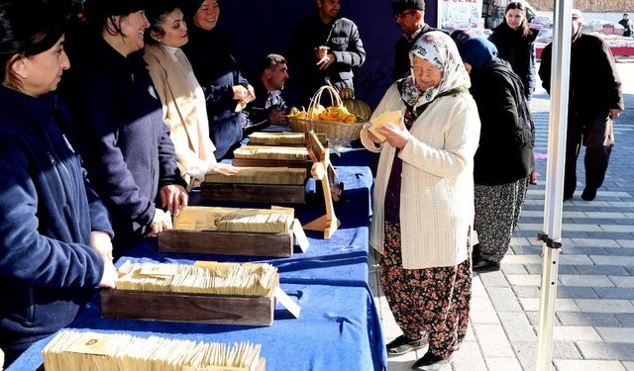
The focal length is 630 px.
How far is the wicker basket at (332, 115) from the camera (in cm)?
301.6
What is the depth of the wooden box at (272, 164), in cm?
283.6
